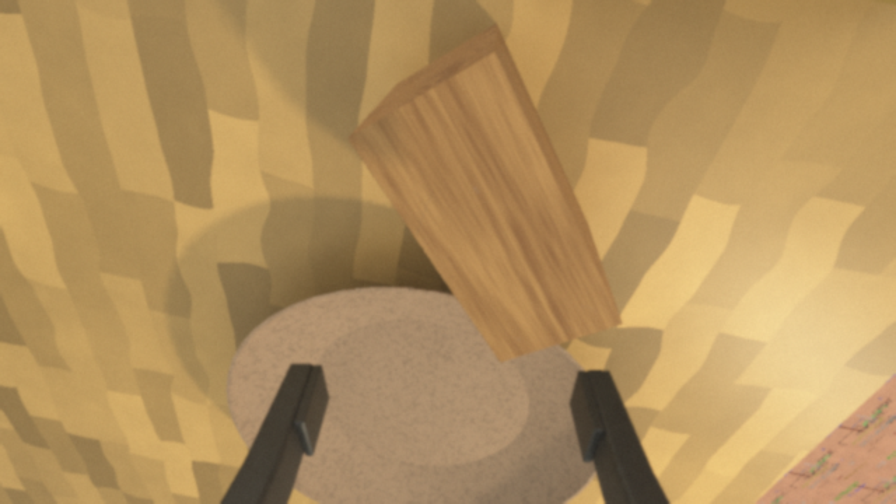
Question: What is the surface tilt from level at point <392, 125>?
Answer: About 0 degrees

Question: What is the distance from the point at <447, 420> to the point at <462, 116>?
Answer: About 25 centimetres

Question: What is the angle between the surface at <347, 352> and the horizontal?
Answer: About 0 degrees

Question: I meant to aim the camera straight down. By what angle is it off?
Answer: About 33 degrees

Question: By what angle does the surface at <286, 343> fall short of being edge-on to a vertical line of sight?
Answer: About 60 degrees

